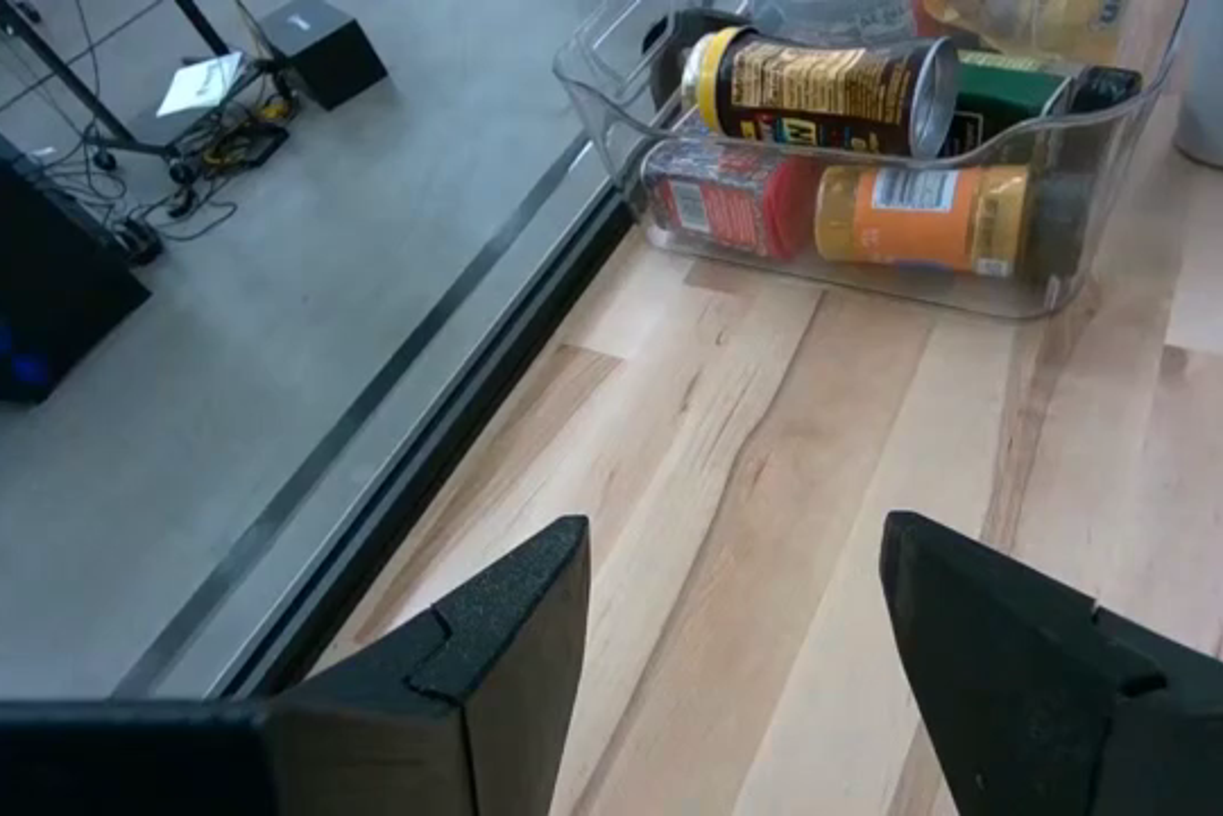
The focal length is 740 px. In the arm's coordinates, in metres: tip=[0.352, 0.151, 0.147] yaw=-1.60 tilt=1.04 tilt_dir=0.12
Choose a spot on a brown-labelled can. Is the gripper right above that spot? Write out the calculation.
Brown-labelled can: pixel (861, 100)
Going straight down, the gripper lands at: (836, 783)
Offset right in the picture ≈ 0.052 m
Offset up in the picture ≈ 0.237 m
Picture right, in the arm's axes = (cos(yaw), sin(yaw)) = (cos(-1.60), sin(-1.60)) = (-0.029, -1.000)
Picture up, in the arm's axes = (-sin(yaw), cos(yaw)) = (1.000, -0.029)
Move = offset right × picture right + offset up × picture up = 0.052 × (-0.029, -1.000) + 0.237 × (1.000, -0.029) = (0.235, -0.059) m
New position = tip + move = (0.352, 0.151) + (0.235, -0.059) = (0.587, 0.092) m
Length of the move = √(0.235² + (-0.059)²) = 0.242 m
Lined up (within 0.02 m)? 0.242 ≥ 0.02, so no
